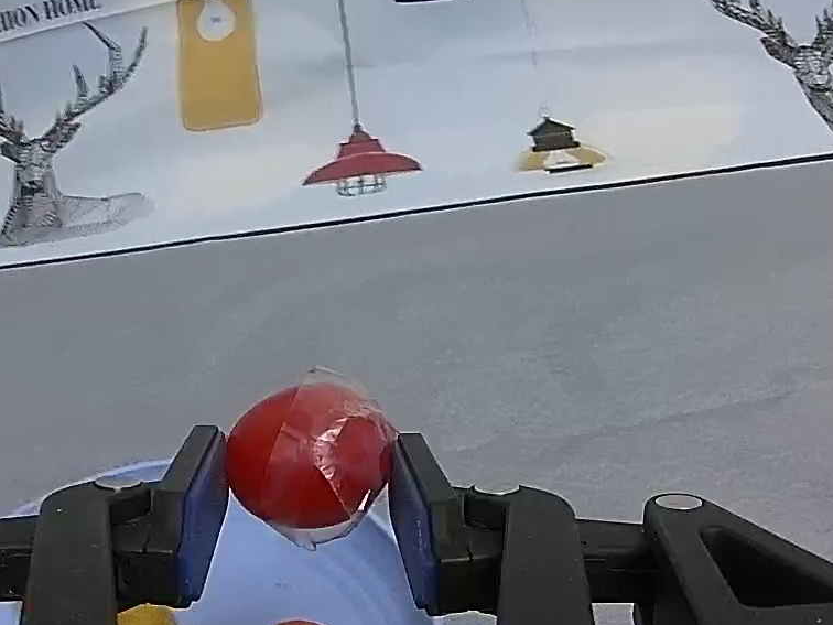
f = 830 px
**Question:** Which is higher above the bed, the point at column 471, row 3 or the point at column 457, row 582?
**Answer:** the point at column 457, row 582

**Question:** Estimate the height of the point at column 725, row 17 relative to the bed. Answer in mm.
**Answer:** 60 mm

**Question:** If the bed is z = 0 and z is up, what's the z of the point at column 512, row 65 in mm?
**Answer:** 41 mm

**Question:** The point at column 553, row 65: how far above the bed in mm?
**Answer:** 38 mm

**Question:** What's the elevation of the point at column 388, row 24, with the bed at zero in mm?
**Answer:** 81 mm

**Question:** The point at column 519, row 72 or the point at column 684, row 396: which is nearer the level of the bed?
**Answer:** the point at column 684, row 396

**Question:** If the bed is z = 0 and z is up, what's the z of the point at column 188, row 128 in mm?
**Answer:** 35 mm

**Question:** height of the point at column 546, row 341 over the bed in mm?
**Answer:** 0 mm

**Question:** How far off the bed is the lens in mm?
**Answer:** 257 mm

